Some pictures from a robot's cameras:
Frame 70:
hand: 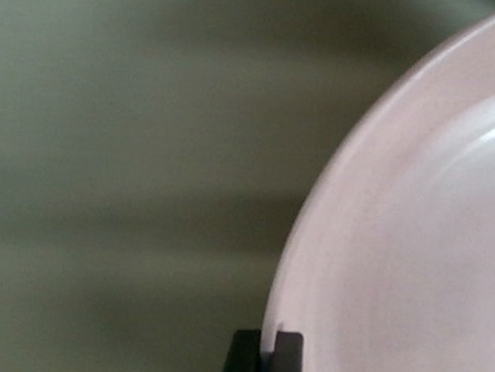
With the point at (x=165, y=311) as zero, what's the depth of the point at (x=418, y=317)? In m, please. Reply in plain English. Approximately -0.094 meters.
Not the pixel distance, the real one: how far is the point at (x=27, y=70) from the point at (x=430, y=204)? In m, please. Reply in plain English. approx 0.162 meters
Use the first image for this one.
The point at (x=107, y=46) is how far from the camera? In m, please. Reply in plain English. Approximately 0.239 meters.
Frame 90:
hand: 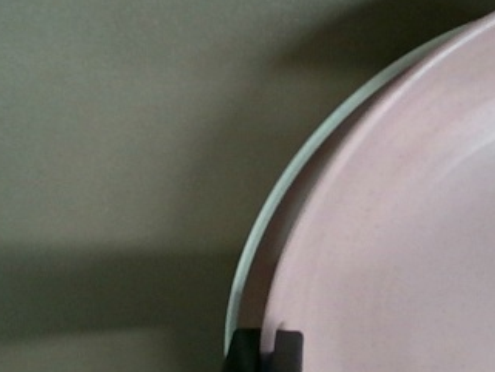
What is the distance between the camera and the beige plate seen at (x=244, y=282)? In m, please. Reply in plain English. Looks like 0.168 meters.
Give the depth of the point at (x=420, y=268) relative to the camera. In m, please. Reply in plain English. Maybe 0.186 meters.
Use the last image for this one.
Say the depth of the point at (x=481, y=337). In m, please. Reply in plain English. The depth is 0.199 meters.
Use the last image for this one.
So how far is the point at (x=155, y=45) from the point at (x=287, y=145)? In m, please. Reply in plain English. Just about 0.049 meters.
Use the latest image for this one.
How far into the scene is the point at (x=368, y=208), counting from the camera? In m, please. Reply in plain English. Close to 0.171 meters.
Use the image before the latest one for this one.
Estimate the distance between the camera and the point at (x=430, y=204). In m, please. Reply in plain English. It's roughly 0.178 meters from the lens.
